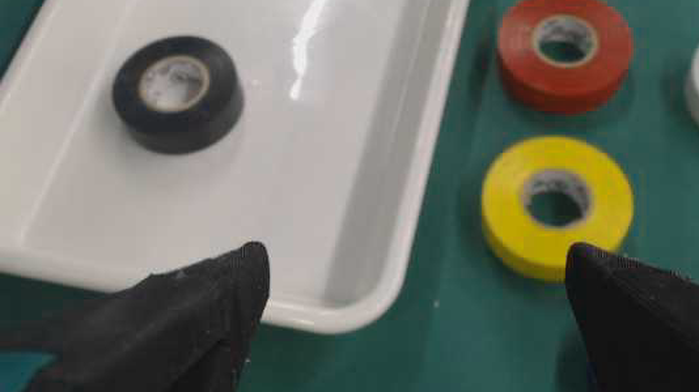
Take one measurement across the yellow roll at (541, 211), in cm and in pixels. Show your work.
Physical size ≈ 7.7 cm
Edge pixels: (489, 242), (618, 167)
Apparent size = √((618 - 489)² + (242 - 167)²) = 149 px
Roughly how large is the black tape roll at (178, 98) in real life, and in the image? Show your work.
Physical size ≈ 6.4 cm
Edge pixels: (125, 122), (235, 67)
Apparent size = √((235 - 125)² + (122 - 67)²) = 123 px
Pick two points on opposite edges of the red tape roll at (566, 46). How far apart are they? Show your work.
Physical size ≈ 7.3 cm
Edge pixels: (499, 52), (632, 52)
Apparent size = 632 - 499 = 133 px
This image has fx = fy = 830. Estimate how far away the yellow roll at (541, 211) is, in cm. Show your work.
Distance from the camera = focal length · physical size / apparent size = 830 · 7.7 / 149 = 42.9 cm
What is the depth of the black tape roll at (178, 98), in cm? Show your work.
Distance from the camera = focal length · physical size / apparent size = 830 · 6.4 / 123 = 43.2 cm
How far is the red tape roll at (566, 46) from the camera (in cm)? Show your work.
Distance from the camera = focal length · physical size / apparent size = 830 · 7.3 / 133 = 45.6 cm
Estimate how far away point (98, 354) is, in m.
0.10
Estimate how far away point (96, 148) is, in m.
0.45
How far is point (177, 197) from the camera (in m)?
0.43
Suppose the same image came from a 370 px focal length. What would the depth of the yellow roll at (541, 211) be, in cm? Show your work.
Distance from the camera = focal length · physical size / apparent size = 370 · 7.7 / 149 = 19.1 cm
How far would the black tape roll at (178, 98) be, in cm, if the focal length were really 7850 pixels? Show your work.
Distance from the camera = focal length · physical size / apparent size = 7850 · 6.4 / 123 = 408.5 cm
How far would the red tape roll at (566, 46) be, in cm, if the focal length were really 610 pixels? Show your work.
Distance from the camera = focal length · physical size / apparent size = 610 · 7.3 / 133 = 33.5 cm
